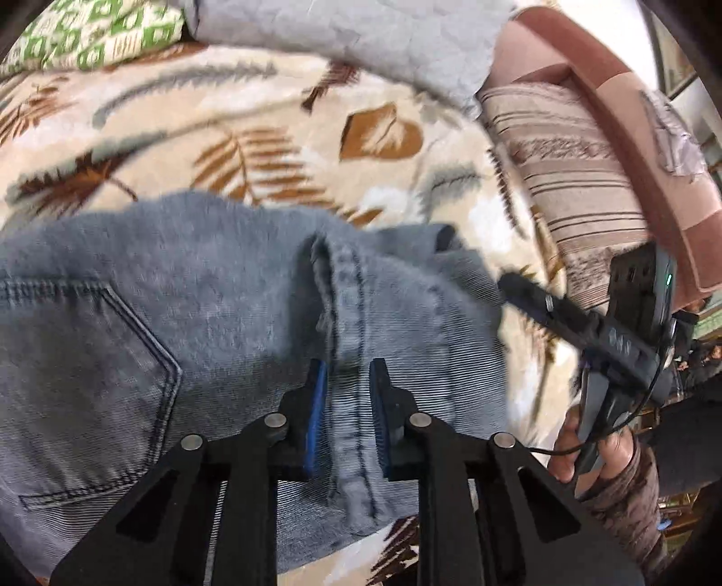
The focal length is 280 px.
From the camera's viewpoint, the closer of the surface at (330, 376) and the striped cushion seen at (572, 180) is the surface at (330, 376).
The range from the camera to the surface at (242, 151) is 198 mm.
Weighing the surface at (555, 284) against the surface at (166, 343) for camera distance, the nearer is the surface at (166, 343).
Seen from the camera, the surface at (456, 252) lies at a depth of 196 mm.
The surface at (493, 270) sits 301 mm from the camera.
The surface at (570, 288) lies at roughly 363 mm from the camera.
